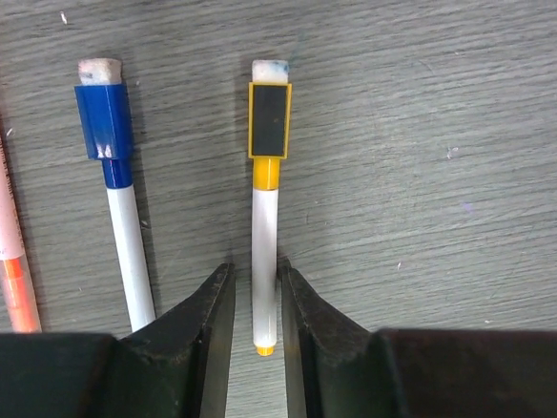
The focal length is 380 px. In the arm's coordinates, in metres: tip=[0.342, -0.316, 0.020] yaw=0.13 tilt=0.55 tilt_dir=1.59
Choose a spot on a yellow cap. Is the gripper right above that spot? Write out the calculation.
Yellow cap: at (264, 350)
Going straight down, the gripper lands at: (255, 273)
Gap right in the image ≈ 0.003 m
Gap up in the image ≈ -0.033 m
Image right, in the arm's axes = (cos(yaw), sin(yaw)) = (cos(0.13), sin(0.13)) = (0.992, 0.130)
Image up, in the arm's axes = (-sin(yaw), cos(yaw)) = (-0.130, 0.992)
Move = gap right · image right + gap up · image up = 0.003 · (0.992, 0.130) + (-0.033) · (-0.130, 0.992) = (0.007, -0.032) m
Target = tip + move = (0.342, -0.316) + (0.007, -0.032) = (0.349, -0.348) m
Length of the move = √(0.007² + (-0.032)²) = 0.033 m
Lined up (within 0.02 m)? 0.033 ≥ 0.02, so no
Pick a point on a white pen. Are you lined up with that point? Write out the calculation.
White pen: at (271, 88)
Going straight down, the gripper lands at: (255, 273)
Gap right in the image ≈ 0.003 m
Gap up in the image ≈ 0.069 m
Image right, in the arm's axes = (cos(yaw), sin(yaw)) = (cos(0.13), sin(0.13)) = (0.992, 0.130)
Image up, in the arm's axes = (-sin(yaw), cos(yaw)) = (-0.130, 0.992)
Move = gap right · image right + gap up · image up = 0.003 · (0.992, 0.130) + 0.069 · (-0.130, 0.992) = (-0.006, 0.069) m
Target = tip + move = (0.342, -0.316) + (-0.006, 0.069) = (0.336, -0.247) m
Length of the move = √((-0.006)² + 0.069²) = 0.069 m
Lined up (within 0.02 m)? 0.069 ≥ 0.02, so no
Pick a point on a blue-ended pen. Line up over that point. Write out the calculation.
Blue-ended pen: at (101, 94)
Going straight down, the gripper lands at: (255, 273)
Gap right in the image ≈ -0.048 m
Gap up in the image ≈ 0.067 m
Image right, in the arm's axes = (cos(yaw), sin(yaw)) = (cos(0.13), sin(0.13)) = (0.992, 0.130)
Image up, in the arm's axes = (-sin(yaw), cos(yaw)) = (-0.130, 0.992)
Move = gap right · image right + gap up · image up = -0.048 · (0.992, 0.130) + 0.067 · (-0.130, 0.992) = (-0.056, 0.060) m
Target = tip + move = (0.342, -0.316) + (-0.056, 0.060) = (0.286, -0.256) m
Length of the move = √((-0.056)² + 0.060²) = 0.082 m
Lined up before moving (within 0.02 m)? 0.082 ≥ 0.02, so no
